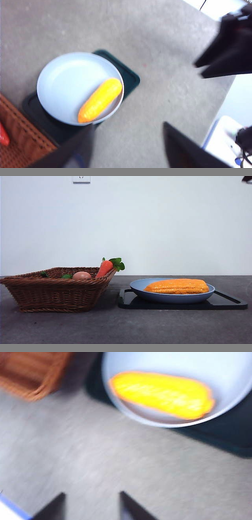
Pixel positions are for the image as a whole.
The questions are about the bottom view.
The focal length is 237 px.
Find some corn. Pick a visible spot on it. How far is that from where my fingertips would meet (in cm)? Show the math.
Where the fingertips would meet: at (93, 499), depth ≈ 12.3 cm
Corn: at (161, 396), depth ≈ 30.1 cm
Ahead = object depth − fingertip depth = 30.1 − 12.3 = 17.8 cm
Right of the fingertips ≈ 8.7 cm
Down from the fingertips ≈ -8.8 cm
Distance = √(ahead² + right² + down²) = √(17.8² + 8.7² + (-8.8)²) = 21.7 cm
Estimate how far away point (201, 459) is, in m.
0.305
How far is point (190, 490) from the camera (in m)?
0.303
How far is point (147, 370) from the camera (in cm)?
35.4
